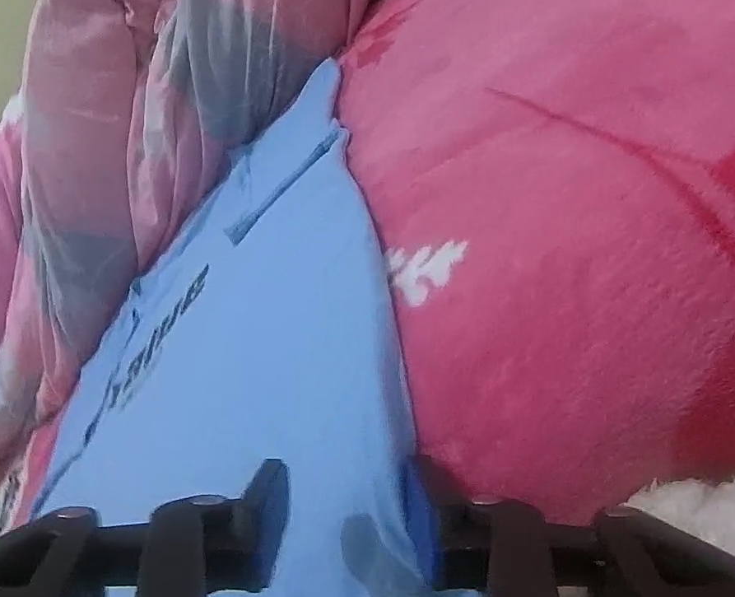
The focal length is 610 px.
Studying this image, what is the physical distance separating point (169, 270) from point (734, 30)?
1.870 feet

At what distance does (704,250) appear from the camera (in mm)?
131

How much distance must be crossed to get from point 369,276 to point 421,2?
352 mm

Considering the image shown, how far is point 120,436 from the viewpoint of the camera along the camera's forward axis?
1.368 ft

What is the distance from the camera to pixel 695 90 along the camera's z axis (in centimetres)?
15.2

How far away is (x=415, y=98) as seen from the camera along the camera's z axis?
1.089ft

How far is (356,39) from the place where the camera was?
57.4 cm

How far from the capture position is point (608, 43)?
0.658 ft

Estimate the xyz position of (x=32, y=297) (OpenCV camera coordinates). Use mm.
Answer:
(-439, -5, 726)

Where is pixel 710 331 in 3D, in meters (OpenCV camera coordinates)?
(0.078, 0.007, 0.125)

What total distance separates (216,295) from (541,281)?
0.292 m

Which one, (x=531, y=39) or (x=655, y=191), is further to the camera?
(x=531, y=39)

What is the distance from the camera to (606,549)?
81mm

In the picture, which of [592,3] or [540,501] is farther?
[592,3]

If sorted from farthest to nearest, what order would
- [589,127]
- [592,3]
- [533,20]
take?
[533,20] > [592,3] > [589,127]

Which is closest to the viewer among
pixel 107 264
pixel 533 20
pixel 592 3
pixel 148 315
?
pixel 592 3

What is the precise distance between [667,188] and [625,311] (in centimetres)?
3.6

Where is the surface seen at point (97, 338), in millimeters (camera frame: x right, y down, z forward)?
(-343, 49, 730)

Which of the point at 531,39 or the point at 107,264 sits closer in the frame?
the point at 531,39

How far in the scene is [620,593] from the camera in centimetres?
7.2

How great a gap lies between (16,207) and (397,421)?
2.656 feet

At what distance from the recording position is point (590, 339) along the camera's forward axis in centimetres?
14.3
